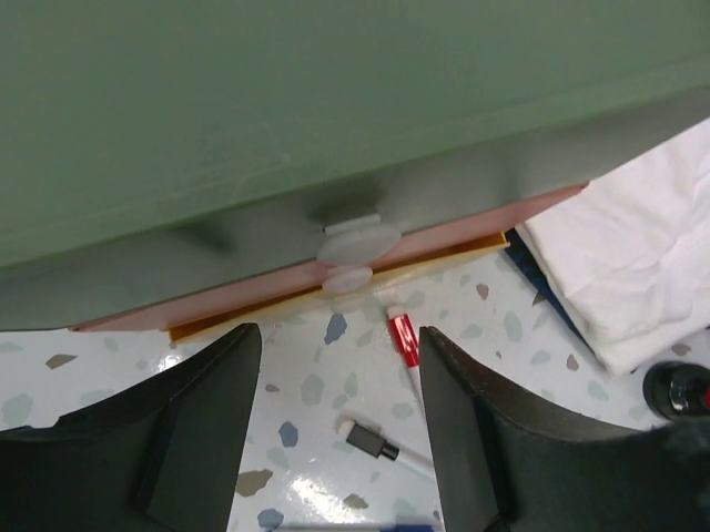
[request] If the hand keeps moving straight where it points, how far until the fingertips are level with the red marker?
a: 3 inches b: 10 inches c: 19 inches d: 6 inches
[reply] a
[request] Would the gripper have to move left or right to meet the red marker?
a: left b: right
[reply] b
